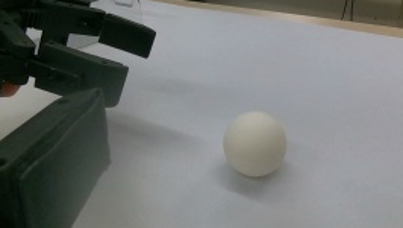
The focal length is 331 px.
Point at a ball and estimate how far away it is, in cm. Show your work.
Position in the image: (255, 143)
Opposite edges: (255, 111), (255, 176)
Size in the image = 176 - 111 = 65 px
Real size ~ 3.9 cm
Depth = focal length * real size / size in the image = 331 * 3.9 / 65 = 19.9 cm
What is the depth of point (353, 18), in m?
1.565
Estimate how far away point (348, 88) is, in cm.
30.6
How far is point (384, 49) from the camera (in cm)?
38.4
